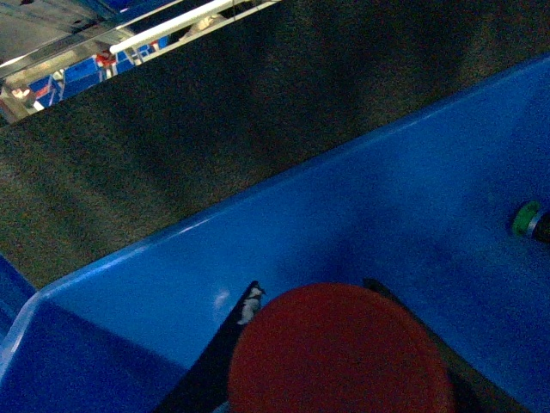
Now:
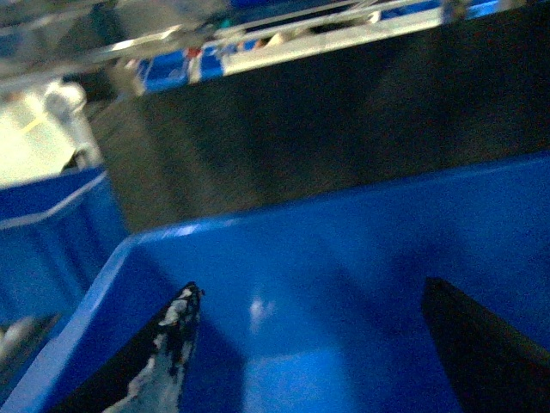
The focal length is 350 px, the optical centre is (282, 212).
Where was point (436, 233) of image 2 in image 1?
[366, 204]
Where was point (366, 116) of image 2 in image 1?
[261, 98]
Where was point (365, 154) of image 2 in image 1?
[272, 139]
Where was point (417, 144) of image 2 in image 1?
[324, 117]
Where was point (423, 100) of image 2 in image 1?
[317, 68]
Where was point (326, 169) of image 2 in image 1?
[234, 165]
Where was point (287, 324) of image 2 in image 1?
hidden
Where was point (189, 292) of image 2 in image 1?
on the gripper
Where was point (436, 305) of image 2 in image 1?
on the gripper
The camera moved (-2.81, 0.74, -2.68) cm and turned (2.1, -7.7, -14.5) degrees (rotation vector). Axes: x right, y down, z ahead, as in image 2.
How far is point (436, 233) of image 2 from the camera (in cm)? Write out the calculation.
In image 1: (366, 204)
Lens distortion: small
Corrected for the turn = (366, 204) rotated by (-2.1, 7.7, 14.5) degrees = (415, 245)
Shift in x = 415 - 436 = -21 px
Pixels from centre = 415 - 282 = 133 px
Depth = (focal length × move right - pixels from centre × move ahead) / shift = (350 × (-2.81) - 133 × (-2.68)) / (-21) = (-983.5 - (-356.44)) / (-21) = -627.06 / (-21) = 29.9 cm
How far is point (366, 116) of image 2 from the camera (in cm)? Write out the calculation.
In image 1: (261, 98)
Lens distortion: small
Corrected for the turn = (261, 98) rotated by (-2.1, 7.7, 14.5) degrees = (335, 116)
Shift in x = 335 - 366 = -31 px
Pixels from centre = 335 - 282 = 53 px
Depth = (focal length × move right - pixels from centre × move ahead) / shift = (350 × (-2.81) - 53 × (-2.68)) / (-31) = (-983.5 - (-142.04)) / (-31) = -841.46 / (-31) = 27.1 cm
